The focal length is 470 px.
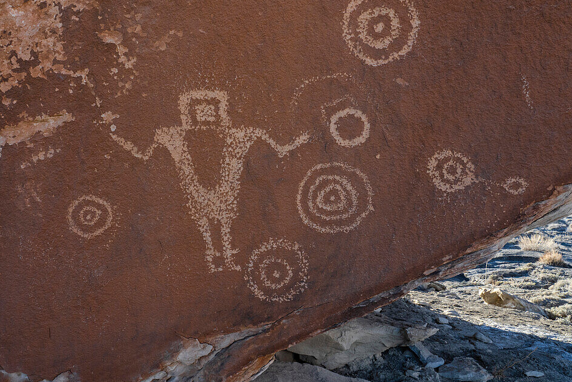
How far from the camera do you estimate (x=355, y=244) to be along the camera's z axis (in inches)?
60.7

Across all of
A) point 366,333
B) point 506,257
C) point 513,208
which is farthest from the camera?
point 506,257

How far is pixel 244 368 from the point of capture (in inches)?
65.8

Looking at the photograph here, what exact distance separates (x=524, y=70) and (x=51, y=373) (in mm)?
1801

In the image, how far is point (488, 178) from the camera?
4.81 feet

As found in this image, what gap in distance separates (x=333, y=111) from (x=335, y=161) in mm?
159

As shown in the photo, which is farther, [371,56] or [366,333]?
[366,333]

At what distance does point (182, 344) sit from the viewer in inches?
63.3

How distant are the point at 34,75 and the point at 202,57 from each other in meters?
0.52

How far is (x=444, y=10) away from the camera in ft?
4.71

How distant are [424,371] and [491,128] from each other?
1268mm

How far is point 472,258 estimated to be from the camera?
5.57ft

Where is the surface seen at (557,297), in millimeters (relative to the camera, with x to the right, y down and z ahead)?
(1900, 743, 3255)

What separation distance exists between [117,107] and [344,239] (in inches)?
33.3

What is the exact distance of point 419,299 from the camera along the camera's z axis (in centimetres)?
320

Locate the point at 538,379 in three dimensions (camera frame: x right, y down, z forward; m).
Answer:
(1.19, 0.88, 2.19)

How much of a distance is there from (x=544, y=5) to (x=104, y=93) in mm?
1375

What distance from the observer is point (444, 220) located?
4.92 ft

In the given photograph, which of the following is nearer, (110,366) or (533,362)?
(110,366)

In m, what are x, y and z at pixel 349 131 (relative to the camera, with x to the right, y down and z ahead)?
(0.20, -0.19, 1.51)

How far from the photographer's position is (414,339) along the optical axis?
2.30m

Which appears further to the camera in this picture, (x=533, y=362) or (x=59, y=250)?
(x=533, y=362)

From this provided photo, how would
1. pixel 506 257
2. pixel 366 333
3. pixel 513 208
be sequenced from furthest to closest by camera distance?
pixel 506 257 → pixel 366 333 → pixel 513 208
